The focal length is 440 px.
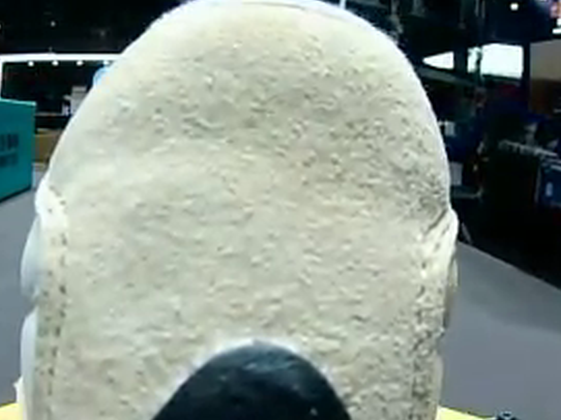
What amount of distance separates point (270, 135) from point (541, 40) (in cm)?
363.5

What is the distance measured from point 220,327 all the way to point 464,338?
236 mm

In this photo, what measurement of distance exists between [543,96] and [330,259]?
3.66 meters

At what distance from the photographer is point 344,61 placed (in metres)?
0.06

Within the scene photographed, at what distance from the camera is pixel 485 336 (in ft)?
0.81

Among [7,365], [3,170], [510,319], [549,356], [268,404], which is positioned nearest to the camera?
[268,404]

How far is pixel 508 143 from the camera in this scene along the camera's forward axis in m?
3.11

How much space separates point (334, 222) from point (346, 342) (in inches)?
0.61

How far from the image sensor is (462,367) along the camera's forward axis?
208 millimetres

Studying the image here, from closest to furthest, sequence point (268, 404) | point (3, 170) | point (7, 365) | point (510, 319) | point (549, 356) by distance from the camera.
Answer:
1. point (268, 404)
2. point (7, 365)
3. point (549, 356)
4. point (510, 319)
5. point (3, 170)

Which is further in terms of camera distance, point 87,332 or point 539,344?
point 539,344

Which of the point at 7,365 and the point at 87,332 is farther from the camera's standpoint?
the point at 7,365

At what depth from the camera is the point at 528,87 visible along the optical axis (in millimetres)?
2992

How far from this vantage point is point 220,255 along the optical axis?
0.176ft

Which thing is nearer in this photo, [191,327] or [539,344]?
[191,327]

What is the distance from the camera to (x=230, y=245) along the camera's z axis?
5.4 centimetres

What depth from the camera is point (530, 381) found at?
0.19 m

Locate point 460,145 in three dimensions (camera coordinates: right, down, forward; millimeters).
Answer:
(1203, -439, 2737)

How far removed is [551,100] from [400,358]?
11.962 feet

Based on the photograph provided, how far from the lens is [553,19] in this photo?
265.0cm

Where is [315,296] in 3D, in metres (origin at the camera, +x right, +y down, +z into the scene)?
(0.004, 0.011, 0.054)

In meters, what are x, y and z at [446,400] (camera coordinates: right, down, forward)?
(0.077, 0.084, 0.175)

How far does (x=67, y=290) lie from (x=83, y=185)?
14 mm
